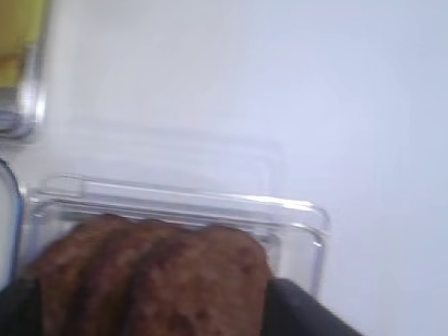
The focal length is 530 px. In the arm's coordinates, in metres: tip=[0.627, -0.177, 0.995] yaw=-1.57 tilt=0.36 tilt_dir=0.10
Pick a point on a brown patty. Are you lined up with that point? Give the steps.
Brown patty: pixel (193, 318)
Spot straight below the gripper: (160, 262)
Error right in the picture ≈ 0.015 m
Error up in the picture ≈ -0.025 m
Picture right, in the arm's axes = (cos(yaw), sin(yaw)) = (cos(-1.57), sin(-1.57)) = (0.001, -1.000)
Picture up, in the arm's axes = (-sin(yaw), cos(yaw)) = (1.000, 0.001)
Move = error right * picture right + error up * picture up = 0.015 * (0.001, -1.000) + (-0.025) * (1.000, 0.001) = (-0.025, -0.015) m
Goal = tip + move = (0.627, -0.177) + (-0.025, -0.015) = (0.602, -0.192) m
Length of the move = sqrt((-0.025)^2 + (-0.015)^2) = 0.029 m
Lined up (within 0.02 m)? 0.029 >= 0.02, so no
